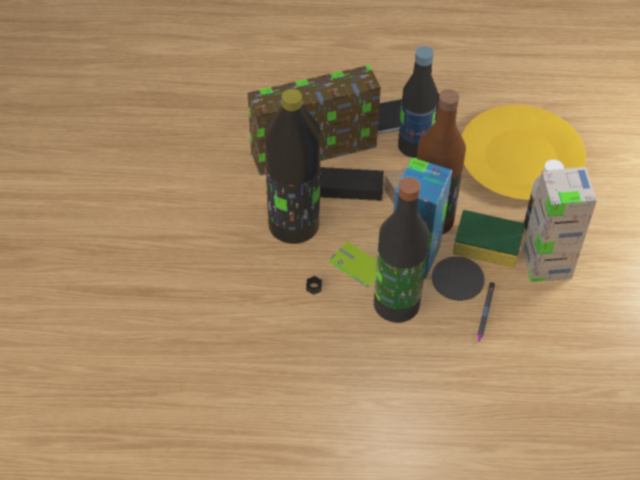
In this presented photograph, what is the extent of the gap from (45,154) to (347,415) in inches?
29.36

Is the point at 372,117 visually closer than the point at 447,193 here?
No

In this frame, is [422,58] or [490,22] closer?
[422,58]

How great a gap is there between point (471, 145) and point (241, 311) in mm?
529

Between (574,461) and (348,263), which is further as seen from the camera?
(348,263)

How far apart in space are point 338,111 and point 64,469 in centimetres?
74.2

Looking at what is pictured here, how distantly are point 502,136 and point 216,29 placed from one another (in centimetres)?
60.4

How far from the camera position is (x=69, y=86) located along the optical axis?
2163 millimetres

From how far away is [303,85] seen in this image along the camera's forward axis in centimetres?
195.3

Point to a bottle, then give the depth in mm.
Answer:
[417,103], 1952 mm

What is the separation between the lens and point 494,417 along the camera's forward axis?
1.751 meters

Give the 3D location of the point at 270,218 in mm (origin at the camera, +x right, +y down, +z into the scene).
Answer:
(-83, -36, 1926)

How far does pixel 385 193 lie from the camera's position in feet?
6.604

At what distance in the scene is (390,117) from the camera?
2110mm

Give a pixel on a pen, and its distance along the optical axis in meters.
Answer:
(485, 310), 1.856 meters

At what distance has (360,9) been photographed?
2.296m

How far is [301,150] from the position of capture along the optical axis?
1760mm

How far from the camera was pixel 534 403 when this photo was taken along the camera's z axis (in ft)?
5.794

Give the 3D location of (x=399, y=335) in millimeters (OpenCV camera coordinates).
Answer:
(127, 152, 1838)
